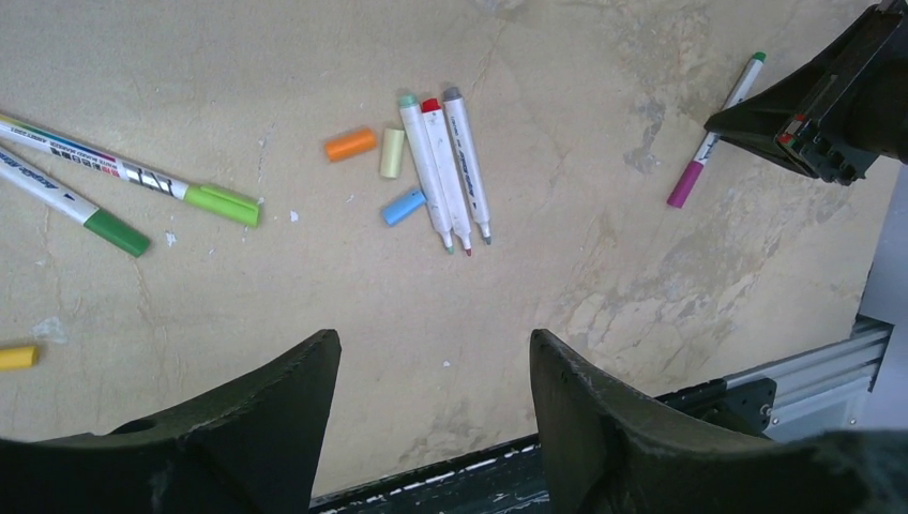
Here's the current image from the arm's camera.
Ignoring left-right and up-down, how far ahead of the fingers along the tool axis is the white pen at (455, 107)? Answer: 19.0 cm more.
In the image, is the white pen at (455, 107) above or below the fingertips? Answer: The white pen at (455, 107) appears above the fingertips in the image.
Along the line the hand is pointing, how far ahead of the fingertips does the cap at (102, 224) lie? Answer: About 10.1 cm along the axis.
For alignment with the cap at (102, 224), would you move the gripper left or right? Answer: Looks like left.
